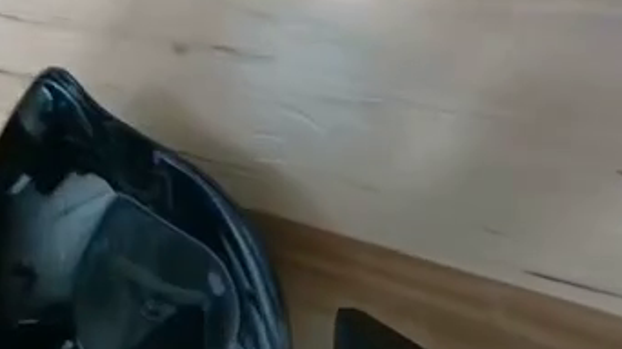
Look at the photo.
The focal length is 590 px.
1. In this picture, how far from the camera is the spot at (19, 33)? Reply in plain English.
It's 15.2 centimetres away.
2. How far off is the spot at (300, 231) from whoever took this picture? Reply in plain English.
About 12.8 centimetres.
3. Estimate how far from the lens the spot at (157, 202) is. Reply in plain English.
12.2 centimetres from the camera.
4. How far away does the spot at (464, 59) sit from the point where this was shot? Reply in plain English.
Roughly 11.6 centimetres from the viewpoint.
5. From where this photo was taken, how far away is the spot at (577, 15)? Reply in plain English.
The spot at (577, 15) sits about 11.0 centimetres away.
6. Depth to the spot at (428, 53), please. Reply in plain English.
Maybe 11.8 centimetres.
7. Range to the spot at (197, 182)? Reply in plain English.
That's 11.6 centimetres.
